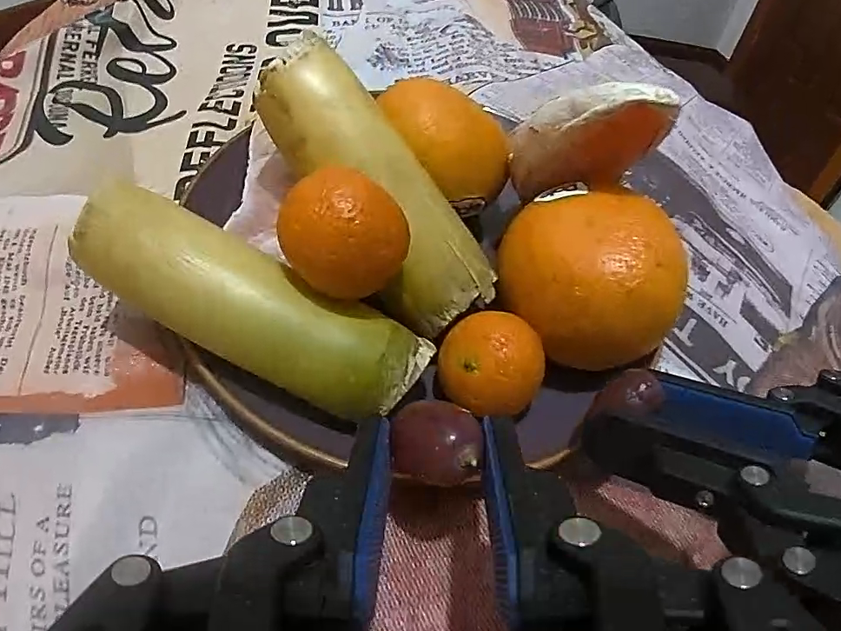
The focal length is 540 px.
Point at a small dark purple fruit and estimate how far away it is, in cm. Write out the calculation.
Position in the image: (436, 438)
Opposite edges: (432, 484), (440, 400)
Apparent span = √((440 − 432)² + (484 − 400)²) = 84 px
Physical span ≈ 1.9 cm
Distance from the camera = focal length × physical span / apparent span = 540 × 1.9 / 84 = 12.2 cm
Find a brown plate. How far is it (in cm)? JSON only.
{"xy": [276, 418], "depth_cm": 14.8}
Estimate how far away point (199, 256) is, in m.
0.138
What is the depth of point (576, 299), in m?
0.159
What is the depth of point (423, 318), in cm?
16.9
